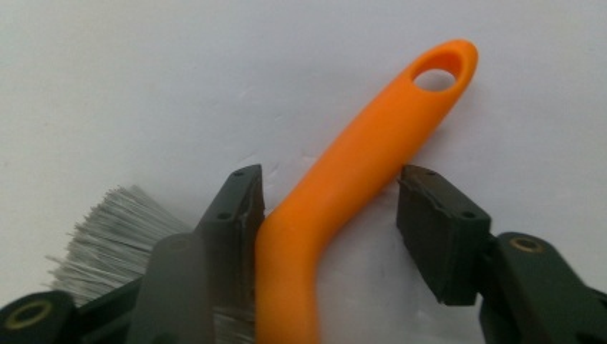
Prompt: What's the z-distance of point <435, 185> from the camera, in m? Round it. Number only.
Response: 0.08

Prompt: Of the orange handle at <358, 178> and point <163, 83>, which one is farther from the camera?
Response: point <163, 83>

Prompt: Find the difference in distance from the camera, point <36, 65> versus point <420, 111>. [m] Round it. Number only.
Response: 0.05

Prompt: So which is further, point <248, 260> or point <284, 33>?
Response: point <284, 33>

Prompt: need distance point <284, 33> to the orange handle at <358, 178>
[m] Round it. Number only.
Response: 0.10

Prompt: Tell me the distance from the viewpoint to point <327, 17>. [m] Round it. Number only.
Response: 0.16

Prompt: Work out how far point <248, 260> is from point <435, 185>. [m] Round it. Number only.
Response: 0.05

